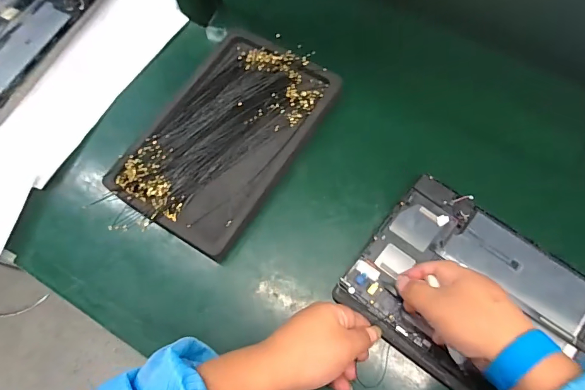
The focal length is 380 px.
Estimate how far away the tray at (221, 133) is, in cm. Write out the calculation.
Endpoints: (281, 47), (156, 225)
Real size ≈ 24.7 cm
Size in pixels = √((281 - 156)² + (225 - 47)²) = 218 px
Depth = focal length · real size / size in pixels = 380 · 24.7 / 218 = 43.1 cm
